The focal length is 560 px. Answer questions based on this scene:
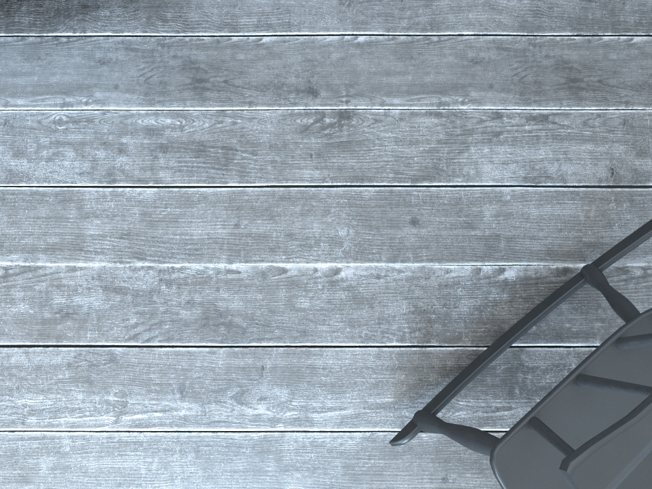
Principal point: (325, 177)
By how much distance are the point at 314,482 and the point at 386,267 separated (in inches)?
18.4

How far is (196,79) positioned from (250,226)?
35 centimetres

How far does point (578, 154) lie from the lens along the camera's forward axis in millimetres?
1245

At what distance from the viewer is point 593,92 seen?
1.26m

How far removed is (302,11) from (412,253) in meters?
0.60

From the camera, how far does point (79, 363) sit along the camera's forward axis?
119cm

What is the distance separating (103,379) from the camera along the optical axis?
3.90 feet

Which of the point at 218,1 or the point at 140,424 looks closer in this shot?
the point at 140,424

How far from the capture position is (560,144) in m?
1.25

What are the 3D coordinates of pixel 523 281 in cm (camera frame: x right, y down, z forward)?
(43, 23, 121)

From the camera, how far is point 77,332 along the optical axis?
1.20 m

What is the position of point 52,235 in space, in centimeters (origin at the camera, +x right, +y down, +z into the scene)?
(-60, 13, 122)

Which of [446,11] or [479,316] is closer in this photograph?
[479,316]

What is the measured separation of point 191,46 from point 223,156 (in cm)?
27

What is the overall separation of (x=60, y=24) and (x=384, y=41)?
74cm

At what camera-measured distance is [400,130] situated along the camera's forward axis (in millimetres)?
1251

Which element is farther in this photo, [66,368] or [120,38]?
[120,38]

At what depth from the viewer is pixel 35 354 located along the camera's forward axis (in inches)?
47.0

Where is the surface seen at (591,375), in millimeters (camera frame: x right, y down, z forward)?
(397, 296, 840)

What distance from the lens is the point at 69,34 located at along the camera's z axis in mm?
1277

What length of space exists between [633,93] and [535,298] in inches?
20.2
